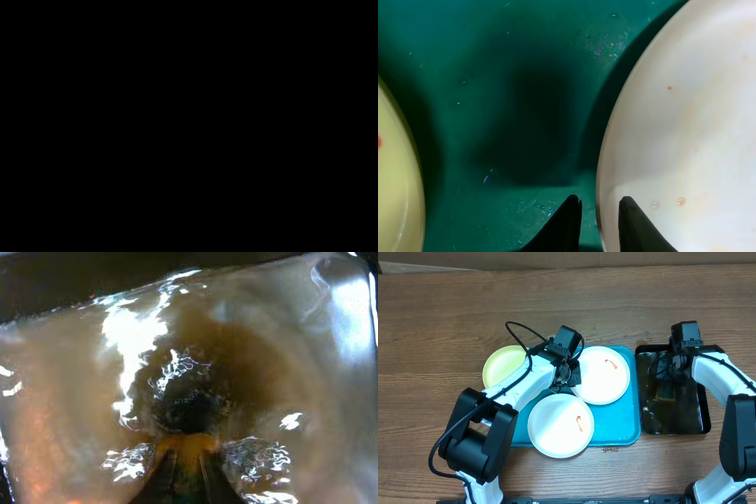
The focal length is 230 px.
Distance from the fingertips to the yellow-green plate at [392, 183]: 8.4 cm.
